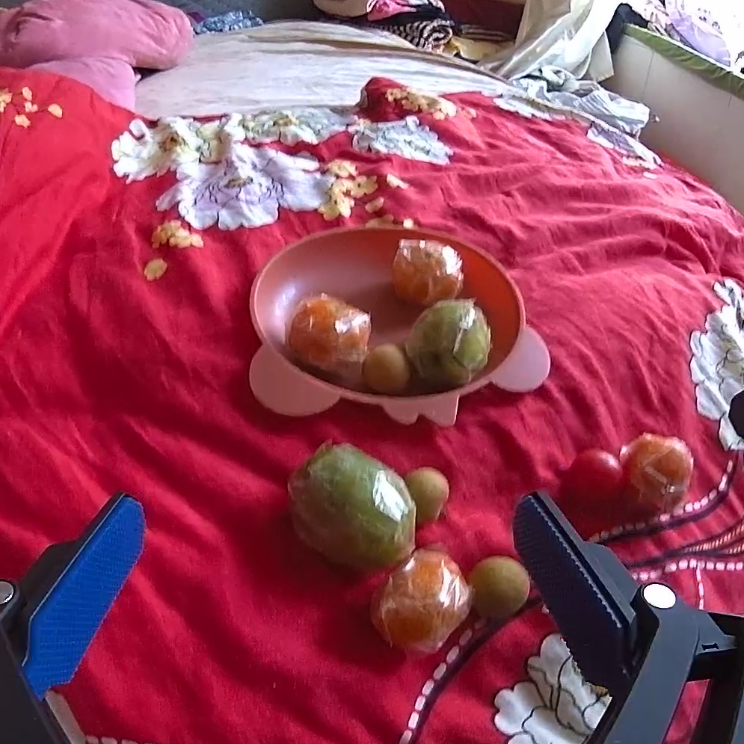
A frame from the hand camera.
closer to camera: the green fruit at (349,504) or the red flowered bedspread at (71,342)? -> the green fruit
What would you say the width of the green fruit at (349,504) is (m)? -> roughly 0.055 m
Camera distance of the pink bowl (m)? -> roughly 0.285 m
